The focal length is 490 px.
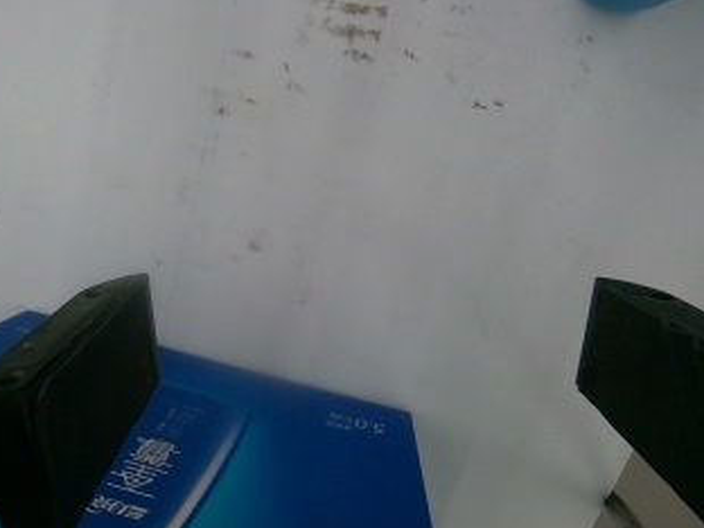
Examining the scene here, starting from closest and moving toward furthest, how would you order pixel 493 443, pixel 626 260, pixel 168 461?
pixel 168 461
pixel 626 260
pixel 493 443

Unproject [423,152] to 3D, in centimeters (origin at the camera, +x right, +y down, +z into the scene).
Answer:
(3.8, -6.0, 26.7)

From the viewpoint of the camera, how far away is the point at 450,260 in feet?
0.923

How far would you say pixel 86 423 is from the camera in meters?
0.068

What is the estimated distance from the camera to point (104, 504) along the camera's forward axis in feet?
0.559

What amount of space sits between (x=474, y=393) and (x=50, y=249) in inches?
10.58

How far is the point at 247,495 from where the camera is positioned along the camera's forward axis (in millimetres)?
198

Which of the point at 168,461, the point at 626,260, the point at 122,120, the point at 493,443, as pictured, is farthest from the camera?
the point at 493,443

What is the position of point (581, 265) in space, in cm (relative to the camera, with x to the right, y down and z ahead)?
(12.8, 0.1, 28.3)

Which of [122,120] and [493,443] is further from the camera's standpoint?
[493,443]

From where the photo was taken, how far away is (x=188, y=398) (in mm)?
249

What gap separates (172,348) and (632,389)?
265 millimetres

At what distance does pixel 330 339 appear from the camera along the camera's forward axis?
29.2 centimetres

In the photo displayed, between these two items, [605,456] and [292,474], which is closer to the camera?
[292,474]

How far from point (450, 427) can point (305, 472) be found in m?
0.119

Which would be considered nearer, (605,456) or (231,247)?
(231,247)

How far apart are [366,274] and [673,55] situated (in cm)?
19.2

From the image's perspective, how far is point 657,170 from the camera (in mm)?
271

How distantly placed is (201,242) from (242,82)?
9.1 cm

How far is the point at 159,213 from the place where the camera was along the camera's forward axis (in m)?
0.274

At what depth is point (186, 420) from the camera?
0.230 metres

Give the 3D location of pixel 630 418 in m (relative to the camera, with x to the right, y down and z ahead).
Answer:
(0.045, 0.025, 0.082)

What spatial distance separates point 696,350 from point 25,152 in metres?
0.314
